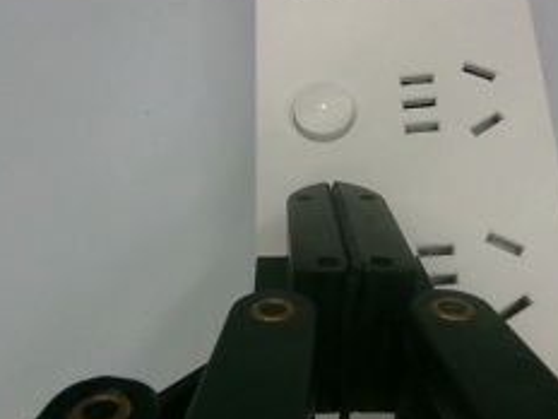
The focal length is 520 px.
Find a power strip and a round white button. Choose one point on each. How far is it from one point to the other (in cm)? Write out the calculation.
Power strip: pixel (405, 102), depth ≈ 12.8 cm
Round white button: pixel (323, 104), depth ≈ 13.0 cm
Difference across the image ≈ 2.0 cm
Depth difference = 13.0 − 12.8 = 0.2 cm
Straight-line distance = √(difference across the image² + depth difference²) = √(2.0² + 0.2²) = 2.0 cm
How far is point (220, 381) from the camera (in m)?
0.062
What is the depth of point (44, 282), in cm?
16.3
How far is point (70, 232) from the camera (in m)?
0.167
